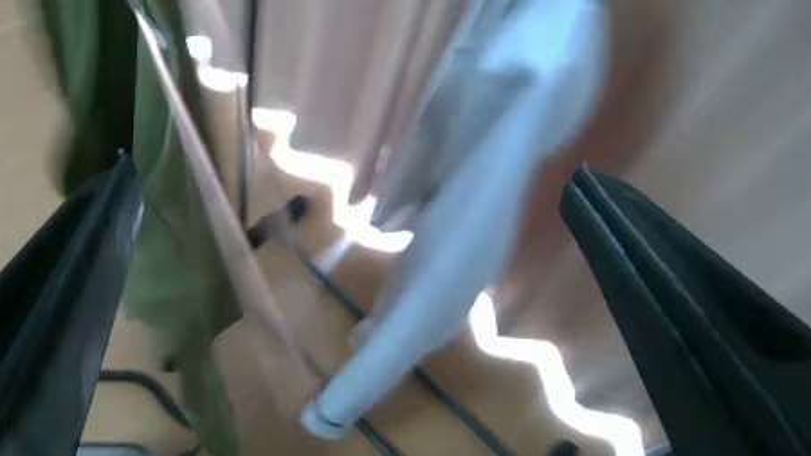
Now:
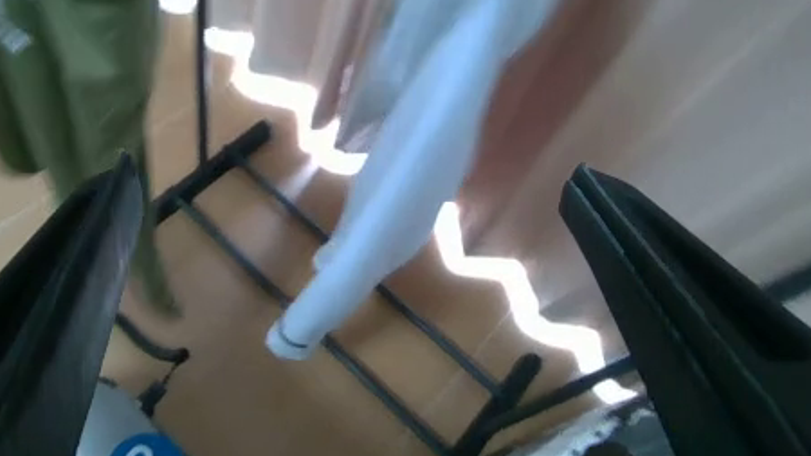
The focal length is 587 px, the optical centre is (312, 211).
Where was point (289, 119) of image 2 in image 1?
[325, 194]
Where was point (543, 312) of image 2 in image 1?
[579, 398]
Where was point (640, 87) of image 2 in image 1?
[673, 178]
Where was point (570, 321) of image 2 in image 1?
[607, 409]
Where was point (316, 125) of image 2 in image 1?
[352, 201]
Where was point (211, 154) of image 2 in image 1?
[249, 225]
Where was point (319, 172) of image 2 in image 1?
[354, 247]
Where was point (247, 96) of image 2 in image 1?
[286, 171]
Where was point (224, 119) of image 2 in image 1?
[262, 192]
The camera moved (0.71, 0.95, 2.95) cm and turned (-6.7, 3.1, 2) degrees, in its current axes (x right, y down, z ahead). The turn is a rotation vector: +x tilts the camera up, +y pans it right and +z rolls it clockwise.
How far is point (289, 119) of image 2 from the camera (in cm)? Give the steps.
In image 1: (325, 194)
Lens distortion: small
Without the rotation = (325, 194) rotated by (6.7, -3.1, -2) degrees = (291, 125)
Shift in y = 125 - 119 = 6 px, too small to triangulate
Depth ~ 130.7 cm
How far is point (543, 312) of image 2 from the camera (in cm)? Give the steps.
In image 1: (579, 398)
Lens distortion: small
Without the rotation = (579, 398) rotated by (6.7, -3.1, -2) degrees = (539, 313)
Shift in x = 539 - 543 = -4 px, too small to triangulate
Depth ~ 114.9 cm
